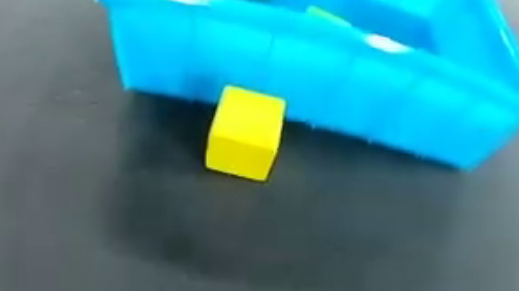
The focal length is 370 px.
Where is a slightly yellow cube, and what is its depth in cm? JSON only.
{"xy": [246, 134], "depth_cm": 16.0}
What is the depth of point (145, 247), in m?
0.164
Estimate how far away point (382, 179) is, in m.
0.190
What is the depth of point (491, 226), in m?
0.182
